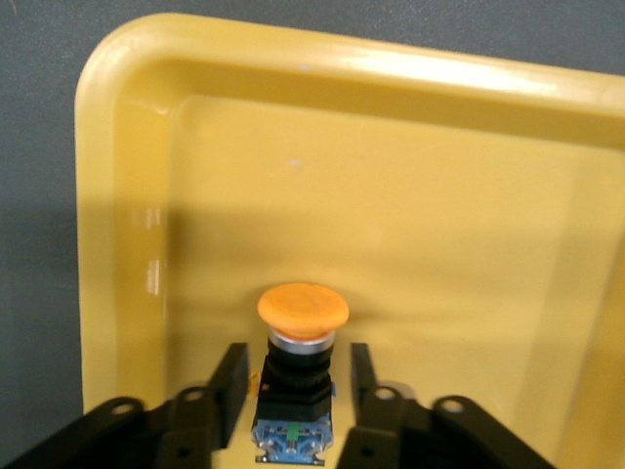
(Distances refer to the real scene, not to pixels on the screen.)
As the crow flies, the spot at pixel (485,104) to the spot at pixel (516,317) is eleven centimetres.
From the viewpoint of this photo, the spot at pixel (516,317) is nineteen centimetres away.
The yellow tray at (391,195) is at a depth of seventeen centimetres.
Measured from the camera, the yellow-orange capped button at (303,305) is sixteen centimetres away.
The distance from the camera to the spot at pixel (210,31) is thirteen centimetres.
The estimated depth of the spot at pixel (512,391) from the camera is twenty centimetres.
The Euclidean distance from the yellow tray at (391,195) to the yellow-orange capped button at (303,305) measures six centimetres.
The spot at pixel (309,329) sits fifteen centimetres from the camera.
